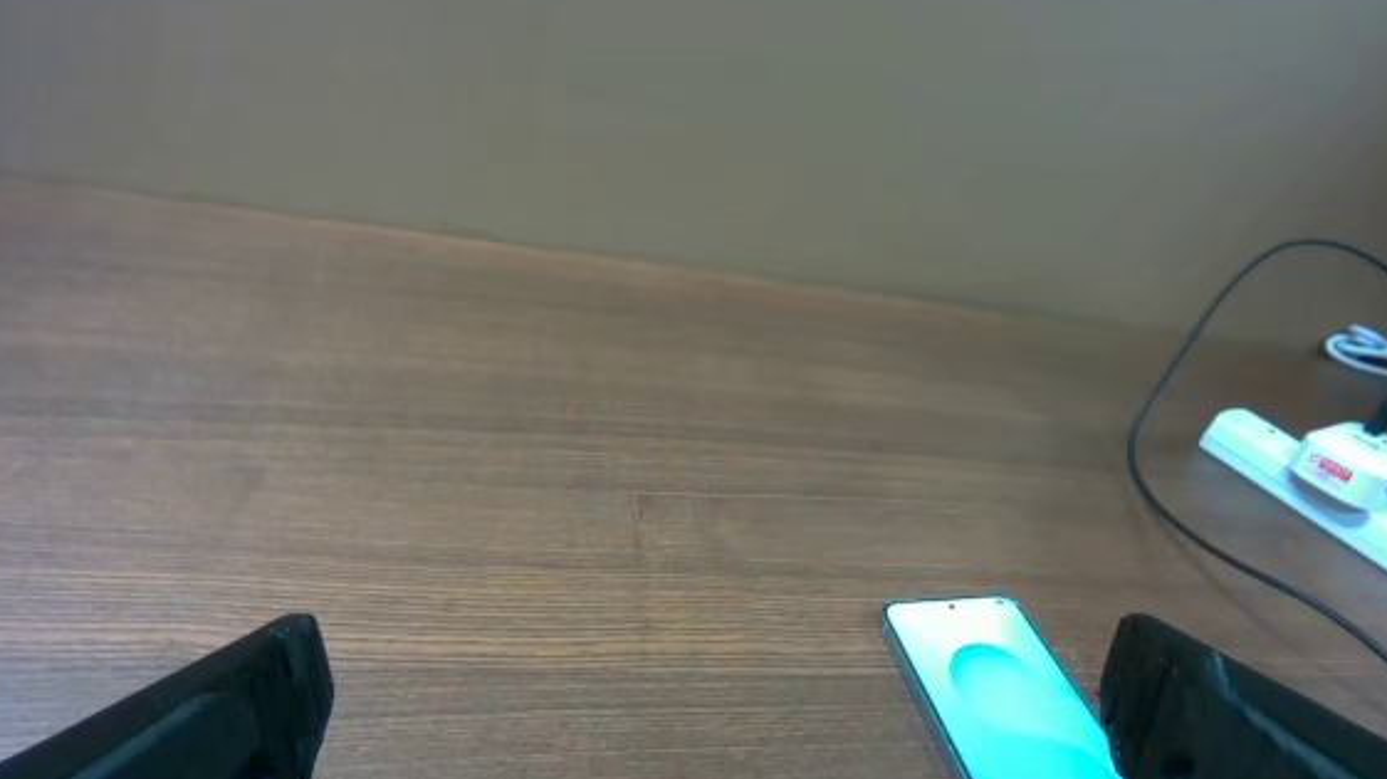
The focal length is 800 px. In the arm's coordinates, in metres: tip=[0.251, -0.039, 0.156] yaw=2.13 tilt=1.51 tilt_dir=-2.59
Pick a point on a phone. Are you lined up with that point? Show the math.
Phone: pixel (1017, 730)
Going straight down, the gripper lands: below the picture
Gap right in the picture ≈ 0.151 m
Gap up in the picture ≈ 0.130 m
Picture right, in the arm's axes = (cos(yaw), sin(yaw)) = (cos(2.13), sin(2.13)) = (-0.531, 0.848)
Picture up, in the arm's axes = (-sin(yaw), cos(yaw)) = (-0.848, -0.531)
Move = gap right · picture right + gap up · picture up = 0.151 · (-0.531, 0.848) + 0.130 · (-0.848, -0.531) = (-0.190, 0.059) m
Goal = tip + move = (0.251, -0.039) + (-0.190, 0.059) = (0.061, 0.020) m
Length of the move = √((-0.190)² + 0.059²) = 0.199 m
Lined up (within 0.02 m)? 0.199 ≥ 0.02, so no
